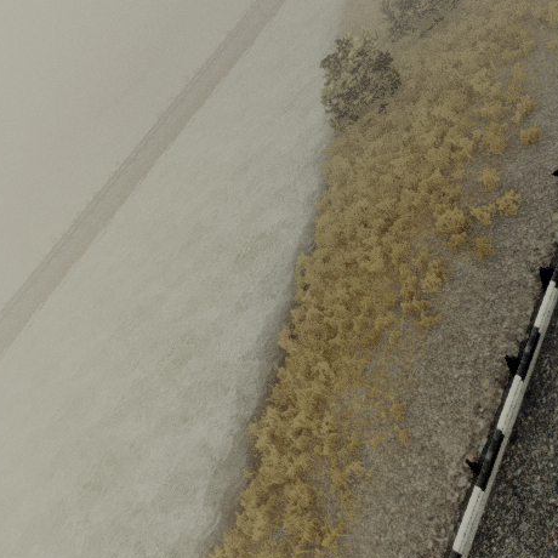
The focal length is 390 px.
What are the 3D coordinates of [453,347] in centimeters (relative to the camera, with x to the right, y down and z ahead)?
(385, 153, 890)

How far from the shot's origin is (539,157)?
10586 mm

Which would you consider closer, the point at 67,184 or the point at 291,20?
the point at 291,20

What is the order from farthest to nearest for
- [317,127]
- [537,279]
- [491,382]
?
[317,127] > [537,279] > [491,382]

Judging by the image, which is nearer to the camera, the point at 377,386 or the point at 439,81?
the point at 377,386

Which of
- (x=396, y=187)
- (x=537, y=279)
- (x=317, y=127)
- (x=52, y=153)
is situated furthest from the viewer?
(x=52, y=153)

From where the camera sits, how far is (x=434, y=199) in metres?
11.7

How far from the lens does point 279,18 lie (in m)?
34.7

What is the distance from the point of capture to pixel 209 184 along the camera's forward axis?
22926 millimetres

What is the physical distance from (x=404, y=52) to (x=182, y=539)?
1981 centimetres

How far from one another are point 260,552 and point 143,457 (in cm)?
608

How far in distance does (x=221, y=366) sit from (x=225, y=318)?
213 cm

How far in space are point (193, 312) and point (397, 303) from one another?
354 inches

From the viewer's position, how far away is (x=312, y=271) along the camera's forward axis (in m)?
12.5

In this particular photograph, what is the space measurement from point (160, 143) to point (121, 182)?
4.55 metres

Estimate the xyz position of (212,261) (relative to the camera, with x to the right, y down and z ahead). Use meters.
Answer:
(-3.09, -0.81, 17.71)

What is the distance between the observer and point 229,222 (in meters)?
18.9

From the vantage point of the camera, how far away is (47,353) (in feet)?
74.9

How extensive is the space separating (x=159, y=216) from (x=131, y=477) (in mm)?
16230

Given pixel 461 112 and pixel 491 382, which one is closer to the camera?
pixel 491 382

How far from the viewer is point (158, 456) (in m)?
12.6

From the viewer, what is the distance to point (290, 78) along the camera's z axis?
24871mm
